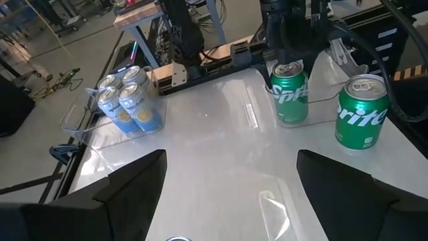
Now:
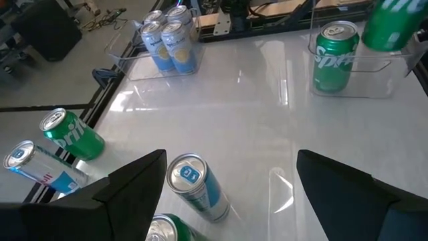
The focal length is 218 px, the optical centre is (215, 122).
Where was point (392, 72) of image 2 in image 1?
hidden
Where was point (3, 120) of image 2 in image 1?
out of view
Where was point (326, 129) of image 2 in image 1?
hidden
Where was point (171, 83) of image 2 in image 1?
[139, 143]
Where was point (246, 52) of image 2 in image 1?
[207, 97]
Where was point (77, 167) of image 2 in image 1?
out of view
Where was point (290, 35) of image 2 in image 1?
[245, 73]
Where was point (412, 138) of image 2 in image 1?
[381, 152]
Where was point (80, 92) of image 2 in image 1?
[41, 164]
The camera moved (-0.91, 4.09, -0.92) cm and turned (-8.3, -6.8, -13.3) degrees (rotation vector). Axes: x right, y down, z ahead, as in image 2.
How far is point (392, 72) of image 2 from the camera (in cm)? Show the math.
In image 1: hidden, so can't triangulate
Depth by eye ≈ 37.1 cm
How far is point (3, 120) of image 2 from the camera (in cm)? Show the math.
In image 1: out of view, so can't triangulate
Depth by eye ≈ 251.0 cm
